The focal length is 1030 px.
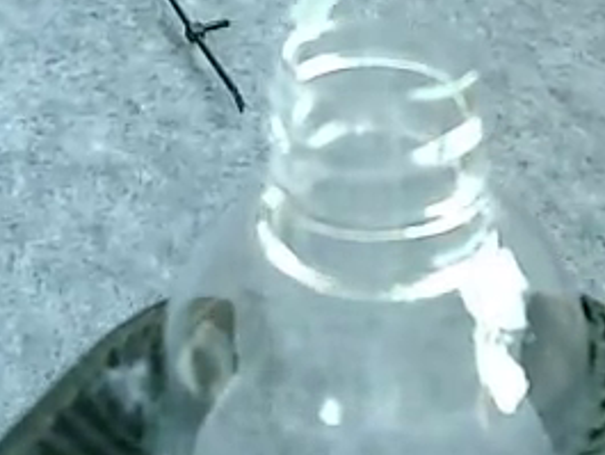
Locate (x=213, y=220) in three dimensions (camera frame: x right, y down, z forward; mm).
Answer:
(-23, -2, 269)

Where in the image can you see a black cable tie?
(188, 26)

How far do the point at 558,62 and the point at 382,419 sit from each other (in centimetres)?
22.2

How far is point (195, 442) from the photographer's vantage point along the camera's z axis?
110 millimetres

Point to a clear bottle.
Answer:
[366,344]

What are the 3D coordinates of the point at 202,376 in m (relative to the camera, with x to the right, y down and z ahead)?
(-0.010, 0.015, 0.111)

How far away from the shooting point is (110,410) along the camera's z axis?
103mm

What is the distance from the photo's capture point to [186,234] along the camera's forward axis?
26.7 cm

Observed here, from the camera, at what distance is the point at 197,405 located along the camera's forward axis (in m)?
0.110

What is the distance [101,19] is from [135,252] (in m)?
0.086

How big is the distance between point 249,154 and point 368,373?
0.171 metres

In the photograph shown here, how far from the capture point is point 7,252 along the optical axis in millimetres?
260

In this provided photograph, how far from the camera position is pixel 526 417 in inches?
4.55

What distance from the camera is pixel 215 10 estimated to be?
1.044 ft

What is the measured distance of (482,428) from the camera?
117mm
